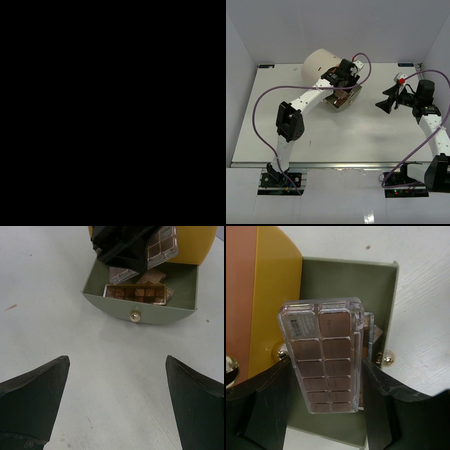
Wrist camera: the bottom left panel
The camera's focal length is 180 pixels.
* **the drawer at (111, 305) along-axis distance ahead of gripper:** 20 cm
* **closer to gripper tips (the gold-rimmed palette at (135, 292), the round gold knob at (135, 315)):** the round gold knob
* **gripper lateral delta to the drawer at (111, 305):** 2 cm to the left
